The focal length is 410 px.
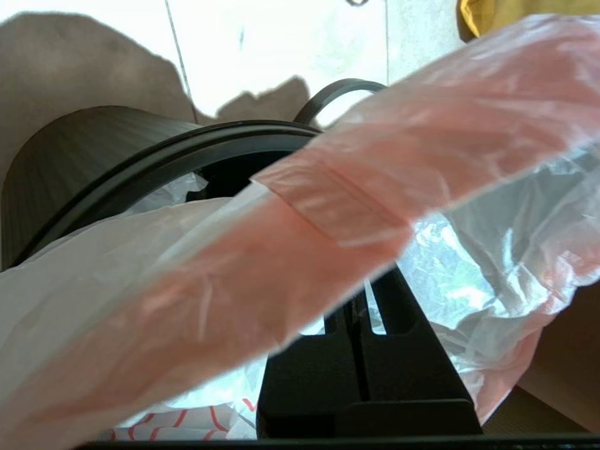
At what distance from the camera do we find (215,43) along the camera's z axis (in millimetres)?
435

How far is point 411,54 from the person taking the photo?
2.069 ft

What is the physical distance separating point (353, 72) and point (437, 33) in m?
0.189

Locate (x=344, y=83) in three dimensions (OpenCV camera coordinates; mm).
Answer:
(60, -194, 563)

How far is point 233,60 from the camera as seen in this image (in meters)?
0.455

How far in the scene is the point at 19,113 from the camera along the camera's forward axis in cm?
34.8

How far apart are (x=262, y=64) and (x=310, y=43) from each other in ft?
0.246

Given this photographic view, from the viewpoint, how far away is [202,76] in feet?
1.440

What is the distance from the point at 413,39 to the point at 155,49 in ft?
1.309

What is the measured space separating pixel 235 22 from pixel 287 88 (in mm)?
100

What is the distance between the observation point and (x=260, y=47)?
0.470 meters

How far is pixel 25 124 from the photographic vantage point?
0.354m

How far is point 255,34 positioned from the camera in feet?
1.506

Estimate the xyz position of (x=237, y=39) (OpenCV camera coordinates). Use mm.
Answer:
(-69, -203, 448)

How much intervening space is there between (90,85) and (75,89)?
0.013 metres

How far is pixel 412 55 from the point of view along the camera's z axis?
63.4cm

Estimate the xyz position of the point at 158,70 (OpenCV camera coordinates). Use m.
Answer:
(-0.142, -0.154, 0.409)
